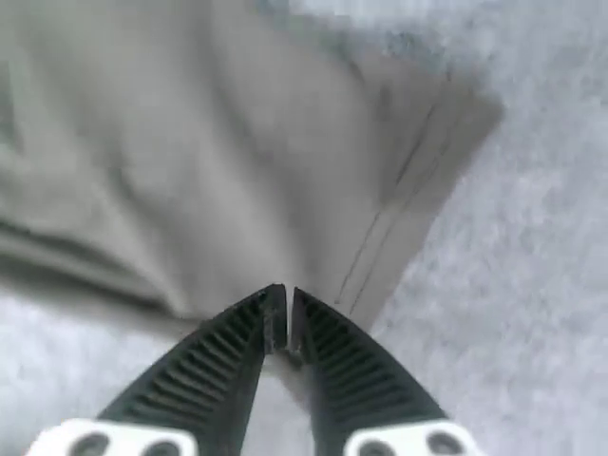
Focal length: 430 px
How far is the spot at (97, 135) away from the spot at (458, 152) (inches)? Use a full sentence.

In the real scene, the spot at (97, 135) and the spot at (458, 152) are separated by 5.3 in, point to point.

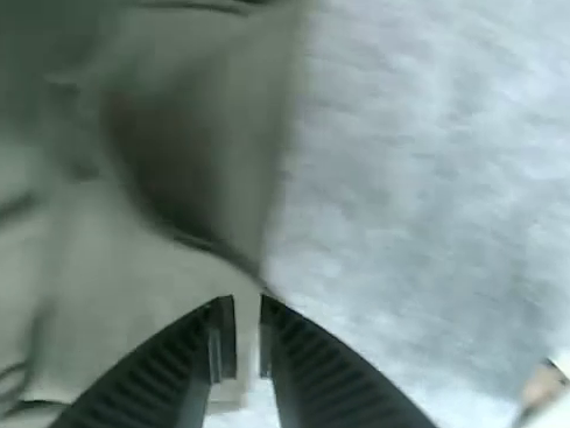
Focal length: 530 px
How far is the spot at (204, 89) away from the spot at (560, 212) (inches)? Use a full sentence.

In the real scene, the spot at (204, 89) and the spot at (560, 212) are separated by 5.2 in, point to point.

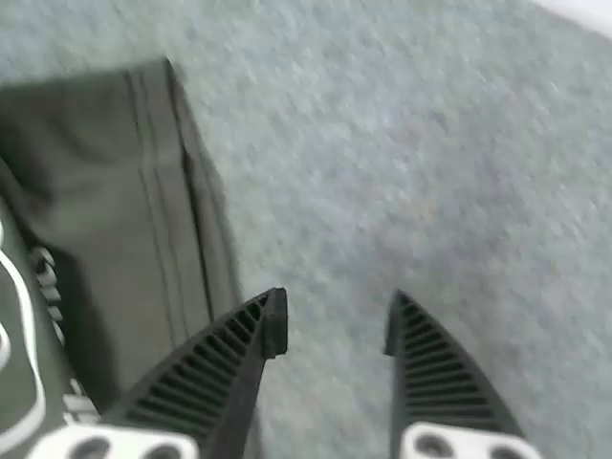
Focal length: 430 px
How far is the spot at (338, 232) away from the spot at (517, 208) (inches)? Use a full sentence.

In the real scene, the spot at (338, 232) and the spot at (517, 208) are separated by 4.0 in, point to point.

